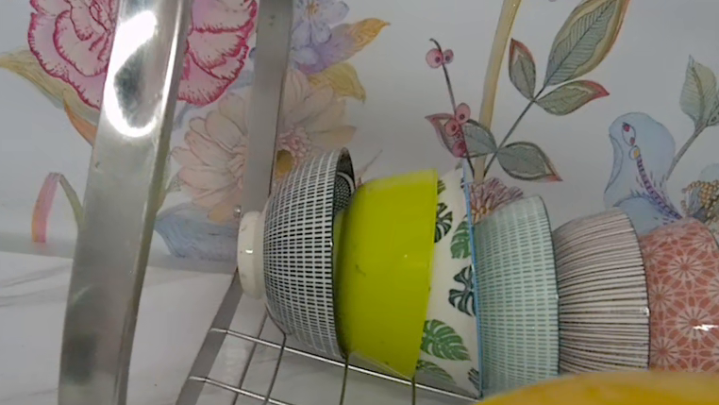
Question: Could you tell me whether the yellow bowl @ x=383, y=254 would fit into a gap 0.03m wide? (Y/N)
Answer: N.

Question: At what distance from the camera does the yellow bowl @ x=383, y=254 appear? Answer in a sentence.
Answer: The camera sees the yellow bowl @ x=383, y=254 at a depth of 0.314m.

